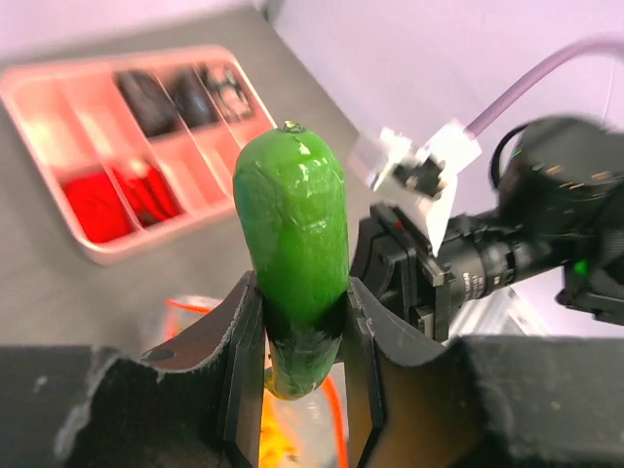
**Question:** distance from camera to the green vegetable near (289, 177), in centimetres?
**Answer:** approx. 9.8 centimetres

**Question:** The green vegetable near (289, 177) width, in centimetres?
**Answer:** approx. 2.9 centimetres

